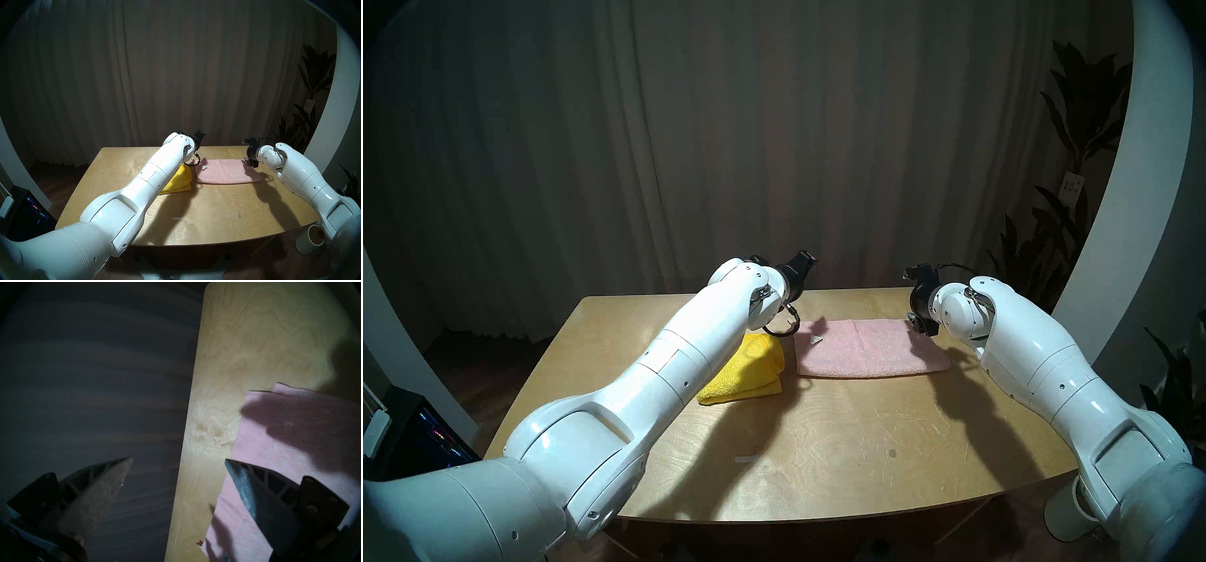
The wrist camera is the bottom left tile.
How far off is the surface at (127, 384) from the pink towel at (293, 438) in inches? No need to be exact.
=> They're about 29 inches apart.
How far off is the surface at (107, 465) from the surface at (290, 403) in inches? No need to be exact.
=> They're about 7 inches apart.
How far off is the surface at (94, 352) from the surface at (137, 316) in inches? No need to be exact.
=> They're about 11 inches apart.
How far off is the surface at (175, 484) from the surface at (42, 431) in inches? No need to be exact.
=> They're about 39 inches apart.
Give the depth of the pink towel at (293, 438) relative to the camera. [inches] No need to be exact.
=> 5 inches, roughly.
